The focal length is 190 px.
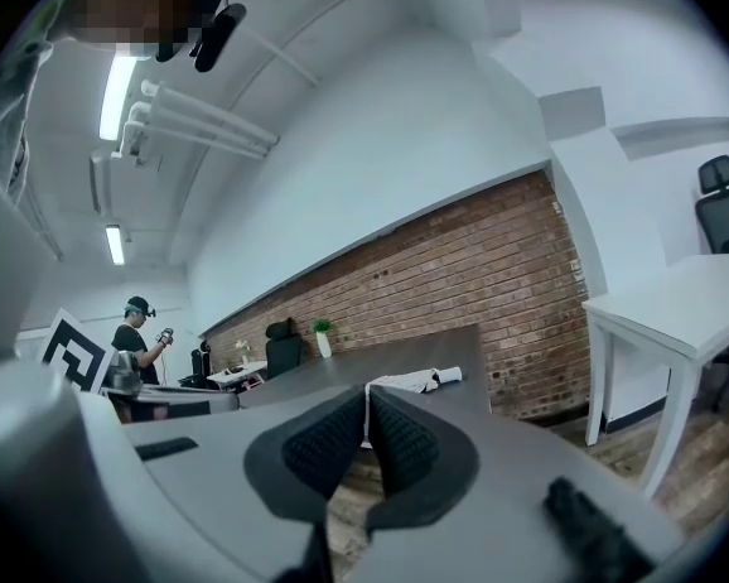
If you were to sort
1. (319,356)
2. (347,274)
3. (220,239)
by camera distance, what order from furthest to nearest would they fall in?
(220,239), (319,356), (347,274)

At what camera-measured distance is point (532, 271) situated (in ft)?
2.596

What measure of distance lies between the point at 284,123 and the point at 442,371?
8.008 feet

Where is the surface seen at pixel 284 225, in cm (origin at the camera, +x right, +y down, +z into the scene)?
(-68.3, -56.6, 151.1)

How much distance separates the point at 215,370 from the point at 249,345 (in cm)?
229.6

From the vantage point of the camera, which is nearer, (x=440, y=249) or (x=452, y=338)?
(x=452, y=338)

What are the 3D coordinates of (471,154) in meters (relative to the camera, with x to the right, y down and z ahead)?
(0.544, -0.703, 0.777)

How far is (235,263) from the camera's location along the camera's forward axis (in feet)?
6.723

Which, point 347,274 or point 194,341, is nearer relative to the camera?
point 347,274

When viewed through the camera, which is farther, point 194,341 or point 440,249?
point 194,341

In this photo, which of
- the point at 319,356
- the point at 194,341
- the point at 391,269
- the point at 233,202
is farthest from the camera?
the point at 194,341

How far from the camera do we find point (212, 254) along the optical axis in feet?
8.266

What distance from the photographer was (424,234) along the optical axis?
3.518 ft

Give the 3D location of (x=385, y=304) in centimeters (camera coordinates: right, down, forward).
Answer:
(13.6, 8.7, 123.3)

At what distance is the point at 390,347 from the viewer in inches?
42.85

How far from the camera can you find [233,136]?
1.365m

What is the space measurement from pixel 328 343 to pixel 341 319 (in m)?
0.206

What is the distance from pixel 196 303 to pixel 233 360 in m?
1.801

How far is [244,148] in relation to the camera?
4.934ft

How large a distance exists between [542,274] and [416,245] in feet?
2.352

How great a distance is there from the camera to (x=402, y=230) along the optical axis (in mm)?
1136

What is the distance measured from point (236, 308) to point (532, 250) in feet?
9.263

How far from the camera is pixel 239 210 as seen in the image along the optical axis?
1967mm
